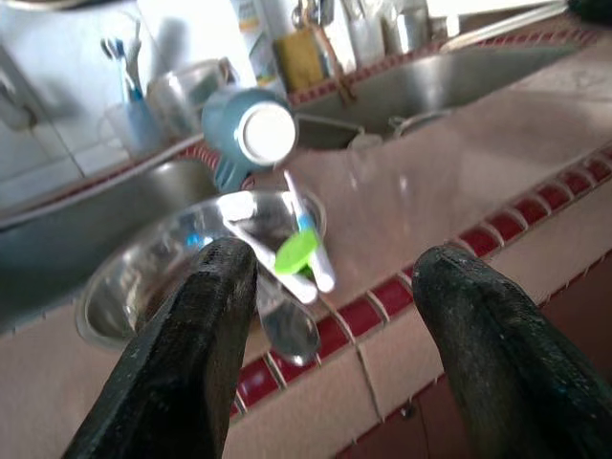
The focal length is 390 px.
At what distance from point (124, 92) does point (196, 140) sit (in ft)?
0.380

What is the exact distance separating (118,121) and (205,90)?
13.5 cm

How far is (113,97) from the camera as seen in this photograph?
583 millimetres

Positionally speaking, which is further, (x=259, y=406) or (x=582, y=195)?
(x=582, y=195)

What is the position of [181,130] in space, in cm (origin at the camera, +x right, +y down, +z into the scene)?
(-18.6, -14.3, 55.3)

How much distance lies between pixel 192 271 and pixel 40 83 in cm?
61.7

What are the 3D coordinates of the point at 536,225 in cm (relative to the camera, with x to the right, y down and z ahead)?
(12.6, -0.2, 21.2)

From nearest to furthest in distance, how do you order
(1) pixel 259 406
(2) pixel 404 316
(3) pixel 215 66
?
(1) pixel 259 406 → (2) pixel 404 316 → (3) pixel 215 66

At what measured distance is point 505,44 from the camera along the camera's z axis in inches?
23.32

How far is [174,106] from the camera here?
1.748 ft

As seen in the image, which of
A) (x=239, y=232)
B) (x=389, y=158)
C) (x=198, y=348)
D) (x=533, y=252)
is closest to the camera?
(x=198, y=348)

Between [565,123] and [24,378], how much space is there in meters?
0.393

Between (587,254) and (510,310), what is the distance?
230 millimetres

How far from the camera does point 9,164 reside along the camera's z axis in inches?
21.76

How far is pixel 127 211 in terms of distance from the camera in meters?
0.561

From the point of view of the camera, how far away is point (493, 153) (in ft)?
0.909

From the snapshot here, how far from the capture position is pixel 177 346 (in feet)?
0.200

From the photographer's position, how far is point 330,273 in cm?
14.8

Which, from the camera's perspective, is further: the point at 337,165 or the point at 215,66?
the point at 215,66

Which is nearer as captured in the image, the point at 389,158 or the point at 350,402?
the point at 350,402

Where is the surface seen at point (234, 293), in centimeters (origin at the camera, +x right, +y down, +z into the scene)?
(-1.6, 1.3, 8.0)

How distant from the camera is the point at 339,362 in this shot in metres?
0.183

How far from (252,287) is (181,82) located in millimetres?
501
